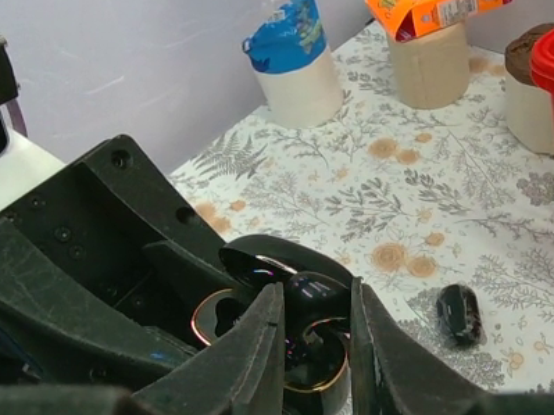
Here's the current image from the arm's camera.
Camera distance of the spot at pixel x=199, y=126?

90.5 centimeters

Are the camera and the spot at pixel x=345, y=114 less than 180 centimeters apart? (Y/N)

Y

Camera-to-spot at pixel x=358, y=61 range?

88.4 centimeters

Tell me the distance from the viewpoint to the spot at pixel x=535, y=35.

59.6 centimeters

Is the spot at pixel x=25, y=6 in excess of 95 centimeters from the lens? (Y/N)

N

